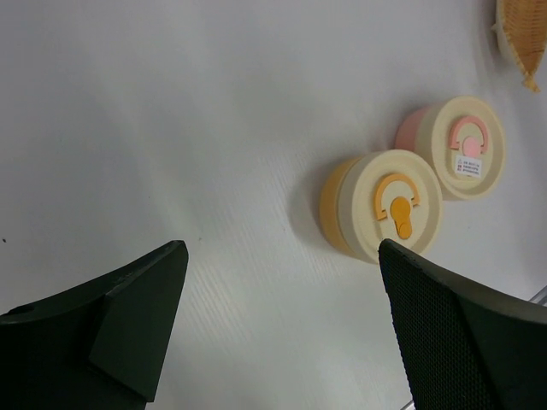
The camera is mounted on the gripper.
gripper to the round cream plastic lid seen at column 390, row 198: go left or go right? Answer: Right
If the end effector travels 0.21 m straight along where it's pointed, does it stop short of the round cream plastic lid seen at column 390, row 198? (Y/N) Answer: N
